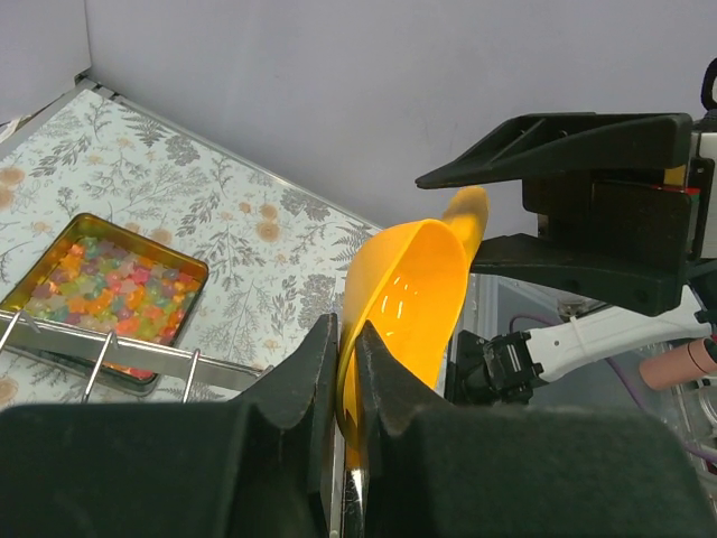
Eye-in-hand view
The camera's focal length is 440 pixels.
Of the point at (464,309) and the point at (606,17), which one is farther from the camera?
the point at (464,309)

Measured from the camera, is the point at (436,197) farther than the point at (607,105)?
yes

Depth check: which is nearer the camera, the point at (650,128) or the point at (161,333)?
the point at (650,128)

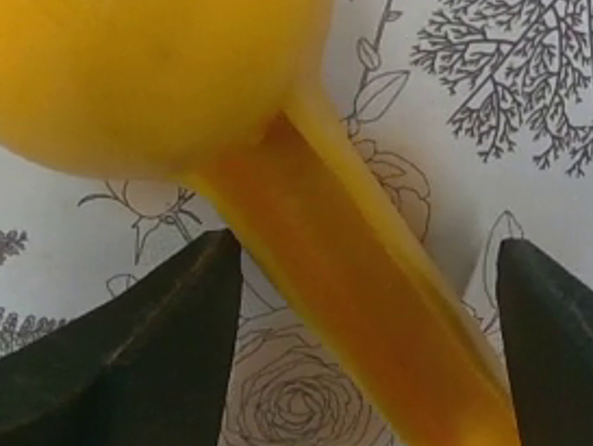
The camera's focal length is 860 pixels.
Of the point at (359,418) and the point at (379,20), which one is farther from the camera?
the point at (359,418)

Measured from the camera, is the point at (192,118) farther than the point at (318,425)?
no

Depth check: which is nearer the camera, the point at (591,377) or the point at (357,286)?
the point at (591,377)

